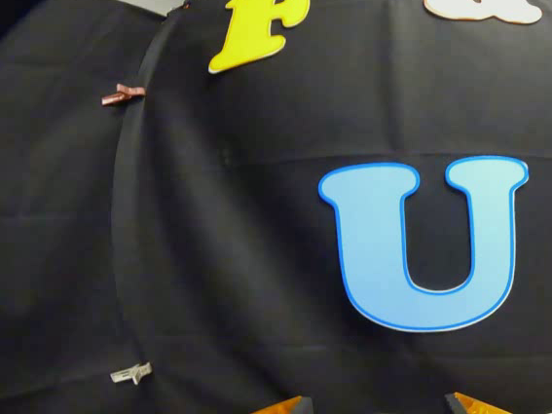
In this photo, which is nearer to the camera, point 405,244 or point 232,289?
point 405,244

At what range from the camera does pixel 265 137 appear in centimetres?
55.5

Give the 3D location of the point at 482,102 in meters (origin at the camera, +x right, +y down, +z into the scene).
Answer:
(0.302, -0.205, 0.389)

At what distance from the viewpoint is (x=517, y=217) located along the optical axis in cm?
35.4

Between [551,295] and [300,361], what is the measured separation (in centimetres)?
45.2

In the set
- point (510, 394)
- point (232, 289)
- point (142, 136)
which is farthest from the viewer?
point (142, 136)

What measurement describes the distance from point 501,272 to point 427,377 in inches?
9.26

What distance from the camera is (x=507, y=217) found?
14.21 inches

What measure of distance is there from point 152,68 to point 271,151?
0.511 meters

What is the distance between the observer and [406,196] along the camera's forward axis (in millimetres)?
435

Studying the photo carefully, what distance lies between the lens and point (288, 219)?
1.715 feet

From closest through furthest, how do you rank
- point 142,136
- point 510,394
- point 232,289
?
point 510,394
point 232,289
point 142,136

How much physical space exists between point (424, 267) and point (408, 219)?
8.6 centimetres

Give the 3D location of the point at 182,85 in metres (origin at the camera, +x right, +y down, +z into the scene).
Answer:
(-0.238, -0.324, 0.662)

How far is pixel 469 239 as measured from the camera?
1.267ft

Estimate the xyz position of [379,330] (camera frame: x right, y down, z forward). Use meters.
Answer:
(0.157, 0.222, 0.437)

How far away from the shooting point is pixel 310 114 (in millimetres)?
520

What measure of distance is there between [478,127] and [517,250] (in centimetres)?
22.7

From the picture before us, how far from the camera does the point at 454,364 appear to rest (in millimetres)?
371

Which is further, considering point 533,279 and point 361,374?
point 361,374

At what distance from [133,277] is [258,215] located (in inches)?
13.57

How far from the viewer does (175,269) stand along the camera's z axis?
0.624 m

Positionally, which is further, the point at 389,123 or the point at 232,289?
the point at 232,289
